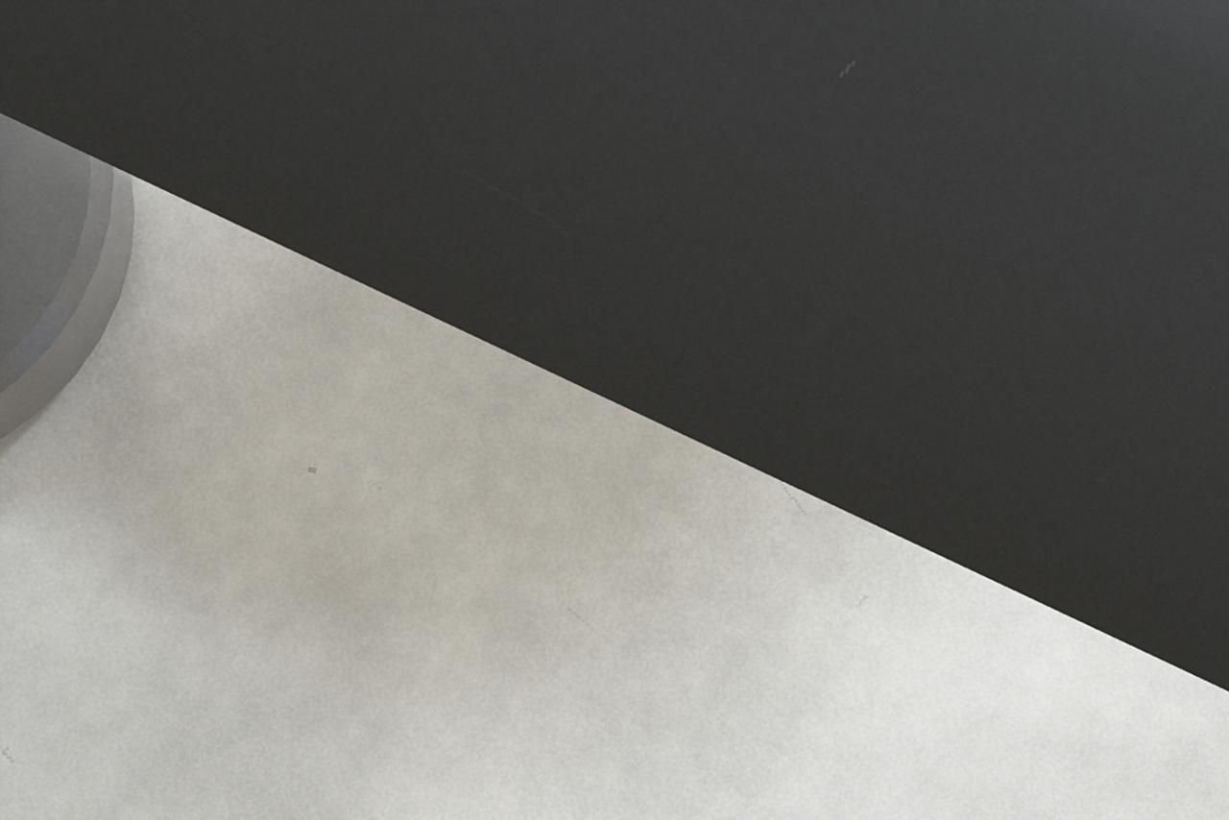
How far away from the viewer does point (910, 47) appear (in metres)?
0.229

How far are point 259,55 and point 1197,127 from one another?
0.251 ft

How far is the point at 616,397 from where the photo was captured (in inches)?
9.94

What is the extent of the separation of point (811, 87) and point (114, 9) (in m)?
0.057

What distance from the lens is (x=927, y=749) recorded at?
1.951 ft

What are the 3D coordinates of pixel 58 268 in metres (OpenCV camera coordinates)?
(-0.113, -0.029, 0.580)

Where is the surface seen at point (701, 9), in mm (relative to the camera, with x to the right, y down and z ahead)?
(7, -32, 227)

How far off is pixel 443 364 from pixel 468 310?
364 millimetres

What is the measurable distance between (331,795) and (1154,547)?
0.372 metres

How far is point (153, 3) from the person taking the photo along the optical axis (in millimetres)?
231

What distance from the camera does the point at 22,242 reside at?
1.907 feet

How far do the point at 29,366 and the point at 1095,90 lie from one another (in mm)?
383

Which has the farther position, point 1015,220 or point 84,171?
point 84,171

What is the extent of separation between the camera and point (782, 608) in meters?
0.601

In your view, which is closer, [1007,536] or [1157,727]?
[1007,536]

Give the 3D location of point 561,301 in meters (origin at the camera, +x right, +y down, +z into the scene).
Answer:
(-0.004, -0.009, 0.241)

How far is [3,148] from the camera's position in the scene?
1.921ft

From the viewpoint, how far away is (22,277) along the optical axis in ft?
1.902

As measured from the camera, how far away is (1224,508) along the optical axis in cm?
23.8

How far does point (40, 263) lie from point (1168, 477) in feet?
1.250

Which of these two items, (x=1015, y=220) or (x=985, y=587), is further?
(x=985, y=587)
